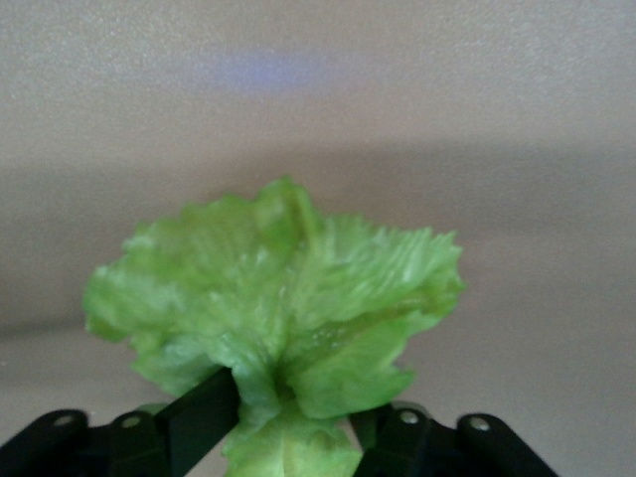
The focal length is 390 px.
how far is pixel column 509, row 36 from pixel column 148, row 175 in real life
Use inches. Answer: roughly 4.8in
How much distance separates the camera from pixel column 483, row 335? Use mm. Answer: I'd estimate 149mm.
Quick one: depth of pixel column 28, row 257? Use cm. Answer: Depth: 13.1cm.
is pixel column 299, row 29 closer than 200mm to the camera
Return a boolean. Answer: true
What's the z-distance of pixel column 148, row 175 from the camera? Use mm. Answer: 124mm from the camera.
